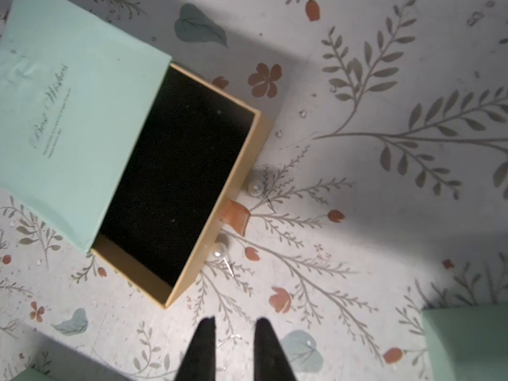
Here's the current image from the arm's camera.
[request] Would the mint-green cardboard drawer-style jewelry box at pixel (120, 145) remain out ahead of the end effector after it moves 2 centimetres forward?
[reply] Yes
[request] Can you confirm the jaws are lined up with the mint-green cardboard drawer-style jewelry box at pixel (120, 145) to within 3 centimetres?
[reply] No
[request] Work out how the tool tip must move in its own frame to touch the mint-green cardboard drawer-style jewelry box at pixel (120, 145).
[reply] Left by 5.2 centimetres, up by 3.6 centimetres, forward by 5.8 centimetres
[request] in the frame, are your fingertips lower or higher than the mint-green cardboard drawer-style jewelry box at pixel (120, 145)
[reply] Lower
